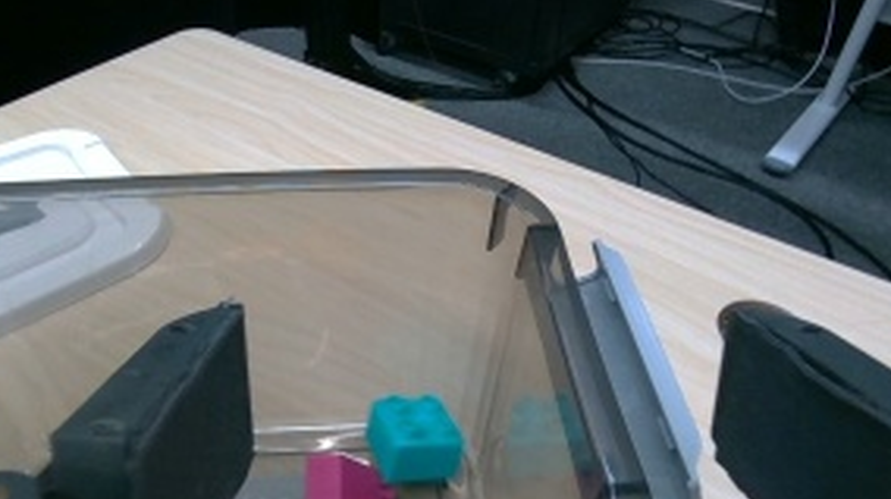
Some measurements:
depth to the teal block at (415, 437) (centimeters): 28
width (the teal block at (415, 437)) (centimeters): 4
